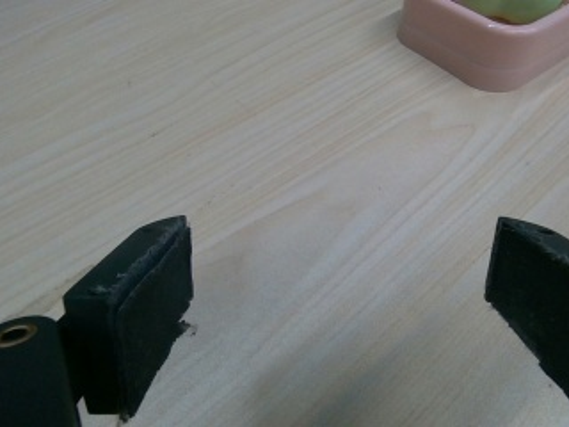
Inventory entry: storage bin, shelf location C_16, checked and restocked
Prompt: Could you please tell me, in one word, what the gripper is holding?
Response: Nothing

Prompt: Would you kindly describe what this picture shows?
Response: The picture shows an open gripper with dark padded fingers above a light wood-grain surface, with part of a pink container holding something pale green at the top right.

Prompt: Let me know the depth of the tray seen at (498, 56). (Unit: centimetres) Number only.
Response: 18.8

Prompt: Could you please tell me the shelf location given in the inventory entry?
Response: Shelf location C_16

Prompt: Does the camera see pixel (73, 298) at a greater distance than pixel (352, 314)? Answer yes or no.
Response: no

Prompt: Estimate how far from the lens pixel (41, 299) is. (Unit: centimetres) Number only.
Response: 16.3

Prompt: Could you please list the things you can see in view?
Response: I can see two dark gripper fingers, a pink container with a light green item in it, and a pale wood-grain surface.

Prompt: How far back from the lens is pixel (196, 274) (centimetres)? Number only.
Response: 16.2

